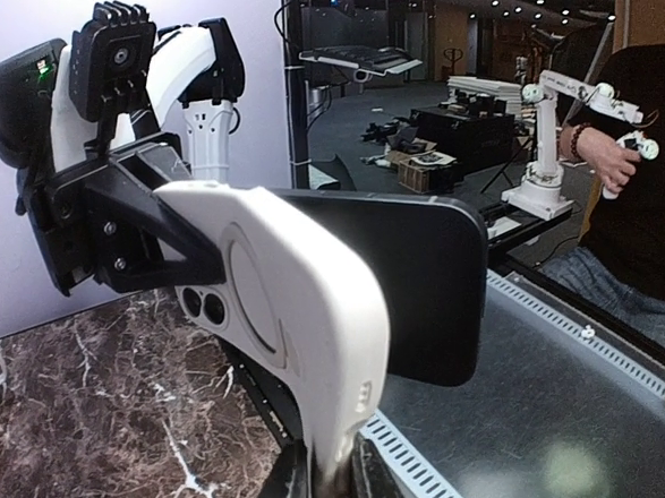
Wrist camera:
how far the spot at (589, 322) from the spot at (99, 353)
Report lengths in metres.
0.819
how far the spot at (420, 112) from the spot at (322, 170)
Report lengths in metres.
1.141
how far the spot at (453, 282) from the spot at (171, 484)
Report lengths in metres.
0.412
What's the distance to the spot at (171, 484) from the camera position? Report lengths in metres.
0.352
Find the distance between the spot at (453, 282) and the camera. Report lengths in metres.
0.107
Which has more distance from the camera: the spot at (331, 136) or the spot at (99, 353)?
spot at (331, 136)
